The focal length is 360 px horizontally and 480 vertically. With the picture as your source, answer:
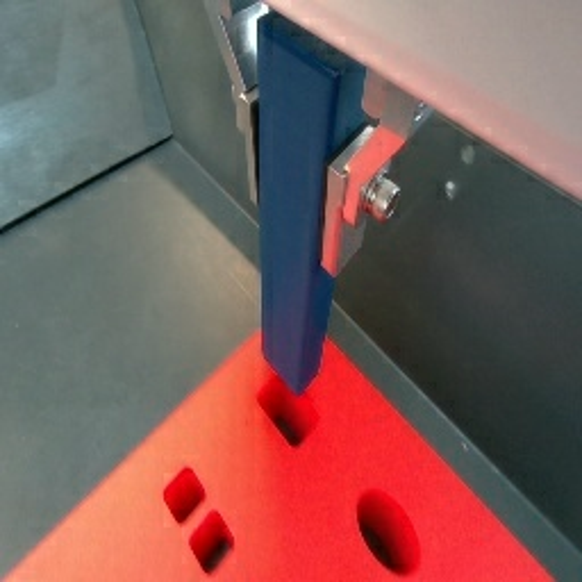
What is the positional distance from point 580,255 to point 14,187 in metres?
0.47

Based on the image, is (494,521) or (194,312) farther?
(194,312)

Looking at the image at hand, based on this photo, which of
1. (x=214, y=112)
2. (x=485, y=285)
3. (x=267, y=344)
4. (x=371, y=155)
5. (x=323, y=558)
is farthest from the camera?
(x=214, y=112)

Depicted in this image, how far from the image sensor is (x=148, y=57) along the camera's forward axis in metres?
0.43

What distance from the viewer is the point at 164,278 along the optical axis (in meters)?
0.33

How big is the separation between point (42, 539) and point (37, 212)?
0.833 ft

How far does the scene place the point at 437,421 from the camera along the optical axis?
0.28 m

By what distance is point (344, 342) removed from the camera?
0.31 m

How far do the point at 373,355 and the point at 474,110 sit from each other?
249mm

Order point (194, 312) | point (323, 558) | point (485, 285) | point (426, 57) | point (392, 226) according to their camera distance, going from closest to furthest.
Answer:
point (426, 57) < point (323, 558) < point (485, 285) < point (392, 226) < point (194, 312)

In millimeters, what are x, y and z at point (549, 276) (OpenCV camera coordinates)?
(159, -7, 211)

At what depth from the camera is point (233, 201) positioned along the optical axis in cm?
39.3

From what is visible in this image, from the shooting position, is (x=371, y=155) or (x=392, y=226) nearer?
(x=371, y=155)

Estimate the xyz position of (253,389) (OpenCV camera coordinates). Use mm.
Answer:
(-20, 48, 228)

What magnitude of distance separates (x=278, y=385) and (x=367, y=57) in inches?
7.21

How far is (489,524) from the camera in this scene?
19.4 centimetres

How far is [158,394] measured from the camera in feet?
0.90

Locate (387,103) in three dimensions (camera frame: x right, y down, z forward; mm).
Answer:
(28, -38, 95)

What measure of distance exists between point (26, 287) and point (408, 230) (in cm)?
33.3

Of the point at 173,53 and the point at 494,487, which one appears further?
the point at 173,53

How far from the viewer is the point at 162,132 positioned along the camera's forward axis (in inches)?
17.19

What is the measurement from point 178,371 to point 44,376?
0.10 metres

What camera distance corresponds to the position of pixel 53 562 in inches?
6.90
